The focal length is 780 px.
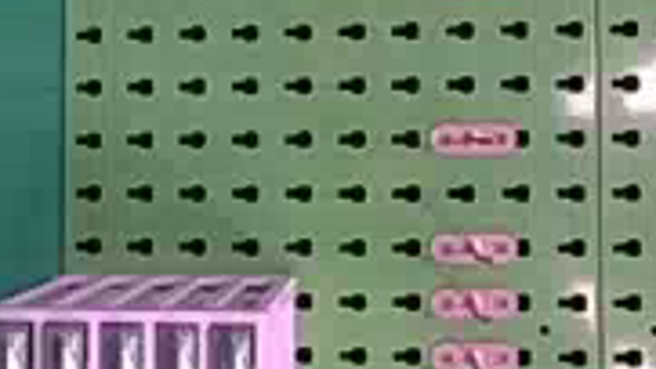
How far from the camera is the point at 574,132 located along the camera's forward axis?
72.6cm

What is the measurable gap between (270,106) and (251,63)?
0.04 meters

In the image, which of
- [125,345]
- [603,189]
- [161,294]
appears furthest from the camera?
[603,189]

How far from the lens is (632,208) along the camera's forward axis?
699mm

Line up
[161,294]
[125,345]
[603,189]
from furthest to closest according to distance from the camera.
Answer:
[603,189]
[161,294]
[125,345]

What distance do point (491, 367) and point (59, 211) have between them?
421 mm

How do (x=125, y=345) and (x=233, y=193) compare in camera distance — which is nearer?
(x=125, y=345)

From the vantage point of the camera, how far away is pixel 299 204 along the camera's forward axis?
727 millimetres

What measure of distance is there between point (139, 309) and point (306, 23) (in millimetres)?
291

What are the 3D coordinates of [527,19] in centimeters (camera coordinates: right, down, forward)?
(18.2, -15.1, 69.5)

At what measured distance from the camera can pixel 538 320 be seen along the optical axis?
715mm

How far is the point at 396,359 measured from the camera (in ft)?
2.46

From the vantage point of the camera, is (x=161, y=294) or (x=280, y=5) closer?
(x=161, y=294)

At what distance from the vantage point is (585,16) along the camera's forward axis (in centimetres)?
69.0

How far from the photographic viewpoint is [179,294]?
65.6 centimetres

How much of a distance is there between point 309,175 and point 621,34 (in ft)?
1.06

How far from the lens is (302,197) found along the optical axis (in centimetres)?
74.5

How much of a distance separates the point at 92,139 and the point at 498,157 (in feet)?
1.25

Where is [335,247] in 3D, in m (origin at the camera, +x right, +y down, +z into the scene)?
(0.008, 0.056, 0.727)

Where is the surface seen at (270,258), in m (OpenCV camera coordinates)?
(-0.052, 0.067, 0.734)

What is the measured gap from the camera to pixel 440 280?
72.1 cm

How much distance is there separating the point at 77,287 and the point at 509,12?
45.2 centimetres

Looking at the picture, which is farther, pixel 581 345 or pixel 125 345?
pixel 581 345
